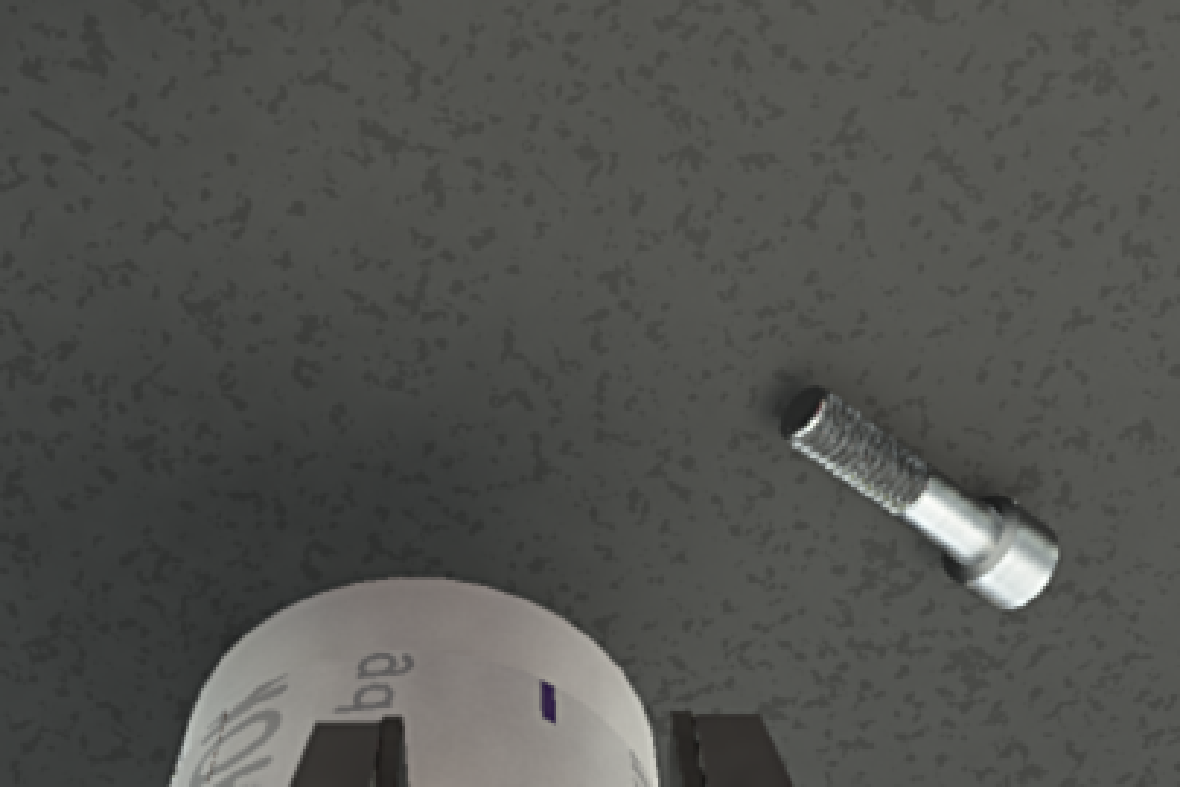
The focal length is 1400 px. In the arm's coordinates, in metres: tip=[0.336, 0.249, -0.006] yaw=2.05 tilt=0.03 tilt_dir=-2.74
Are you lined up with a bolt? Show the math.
Bolt: at (910, 488)
Where the gripper would land: (526, 377)
Gap right in the picture ≈ 0.046 m
Gap up in the picture ≈ -0.011 m
Picture right, in the arm's axes = (cos(yaw), sin(yaw)) = (cos(2.05), sin(2.05)) = (-0.461, 0.887)
Picture up, in the arm's axes = (-sin(yaw), cos(yaw)) = (-0.887, -0.461)
Move = gap right * picture right + gap up * picture up = 0.046 * (-0.461, 0.887) + (-0.011) * (-0.887, -0.461) = (-0.011, 0.046) m
Target = tip + move = (0.336, 0.249) + (-0.011, 0.046) = (0.325, 0.295) m
Length of the move = sqrt((-0.011)^2 + 0.046^2) = 0.047 m
Lined up (within 0.02 m)? 0.047 >= 0.02, so no
